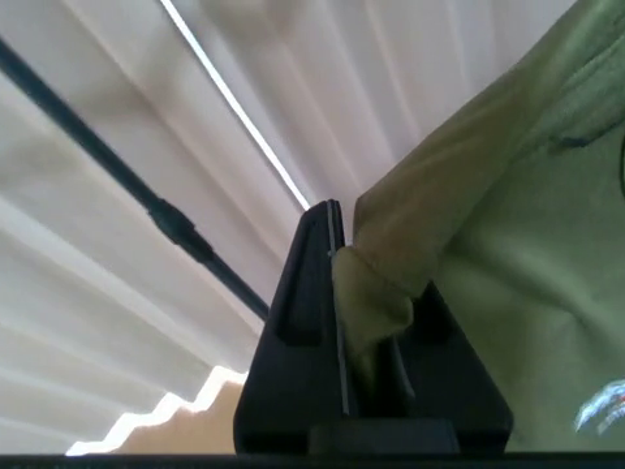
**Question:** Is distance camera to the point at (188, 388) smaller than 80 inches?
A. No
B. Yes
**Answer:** B

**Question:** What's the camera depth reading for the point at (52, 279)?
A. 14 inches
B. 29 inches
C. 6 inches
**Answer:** B

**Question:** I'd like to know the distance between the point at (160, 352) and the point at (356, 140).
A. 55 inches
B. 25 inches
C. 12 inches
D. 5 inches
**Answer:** B

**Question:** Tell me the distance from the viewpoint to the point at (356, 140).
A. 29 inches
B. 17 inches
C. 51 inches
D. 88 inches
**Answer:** A

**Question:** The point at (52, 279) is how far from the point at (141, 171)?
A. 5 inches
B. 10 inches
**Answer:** B

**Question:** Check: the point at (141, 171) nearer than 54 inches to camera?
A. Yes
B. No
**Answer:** A

